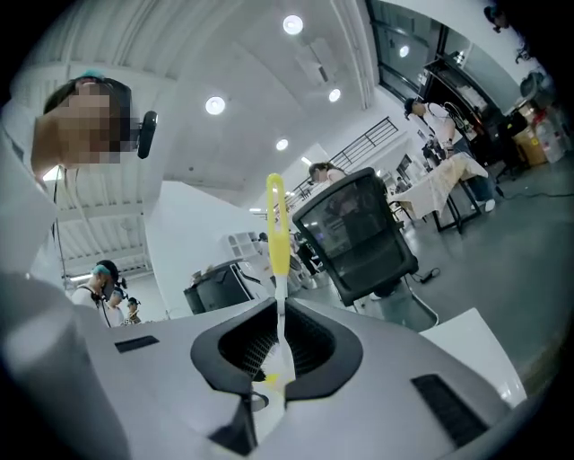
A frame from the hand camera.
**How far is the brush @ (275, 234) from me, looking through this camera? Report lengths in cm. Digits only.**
10.9

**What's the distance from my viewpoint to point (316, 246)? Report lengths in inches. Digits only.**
29.5

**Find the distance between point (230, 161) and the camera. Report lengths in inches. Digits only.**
195.8

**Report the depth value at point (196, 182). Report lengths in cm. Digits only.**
505.0

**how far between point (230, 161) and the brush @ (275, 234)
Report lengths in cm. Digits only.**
606.1

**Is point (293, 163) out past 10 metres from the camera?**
no

